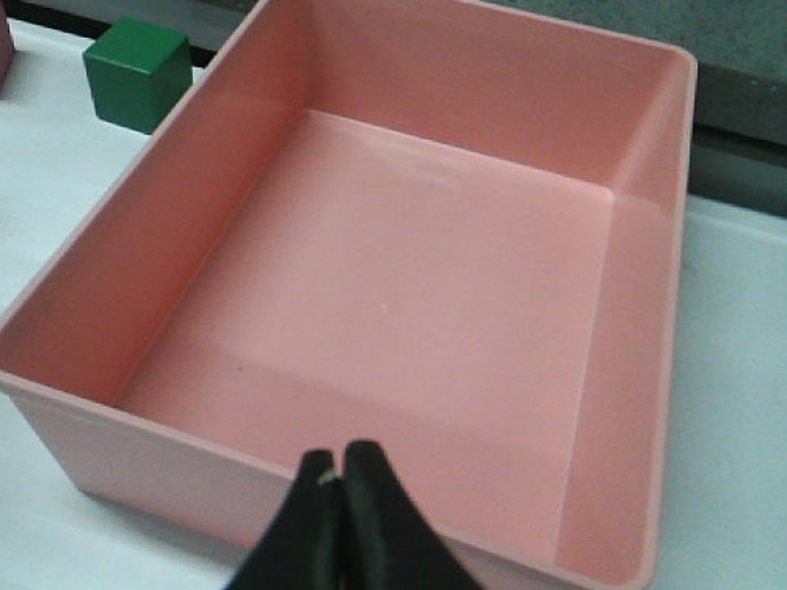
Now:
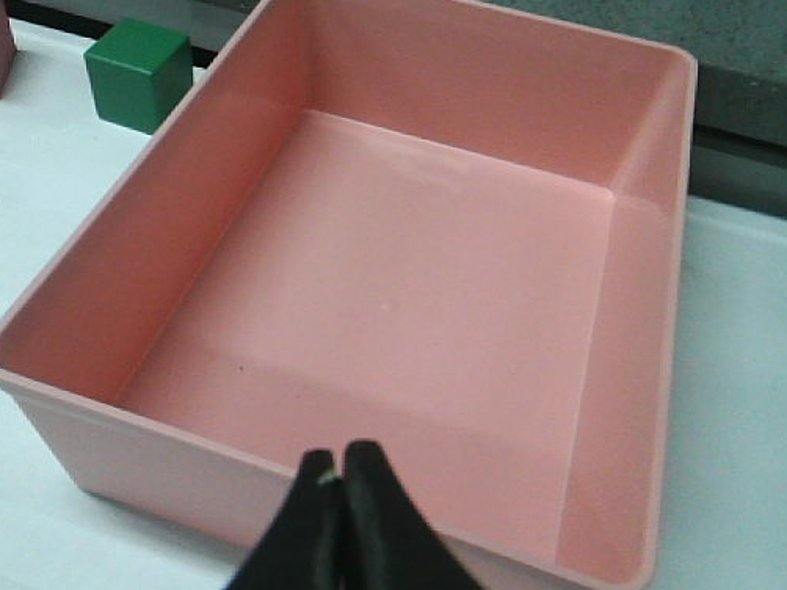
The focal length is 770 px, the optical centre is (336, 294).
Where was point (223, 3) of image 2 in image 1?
[222, 3]
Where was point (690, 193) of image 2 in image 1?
[690, 192]
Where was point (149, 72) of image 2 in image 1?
[148, 72]
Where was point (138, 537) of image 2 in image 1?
[137, 538]
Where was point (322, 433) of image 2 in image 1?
[321, 433]
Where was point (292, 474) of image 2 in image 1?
[291, 475]
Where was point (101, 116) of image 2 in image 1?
[99, 116]
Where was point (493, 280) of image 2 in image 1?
[492, 279]
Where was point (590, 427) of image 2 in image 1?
[589, 427]
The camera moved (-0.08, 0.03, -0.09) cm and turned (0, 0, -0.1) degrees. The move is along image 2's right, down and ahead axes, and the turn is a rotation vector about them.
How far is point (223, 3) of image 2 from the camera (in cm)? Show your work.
In image 1: (222, 3)
Lens distortion: small
Corrected for the turn = (222, 3) rotated by (0, 0, 0.1) degrees = (223, 3)
Shift in x = 223 - 223 = 0 px, too small to triangulate
Estimated depth: about 51.6 cm
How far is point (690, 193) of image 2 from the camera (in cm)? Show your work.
In image 1: (690, 192)
Lens distortion: small
Corrected for the turn = (690, 192) rotated by (0, 0, 0.1) degrees = (690, 193)
Shift in x = 690 - 690 = 0 px, too small to triangulate
Estimated depth: about 51.8 cm
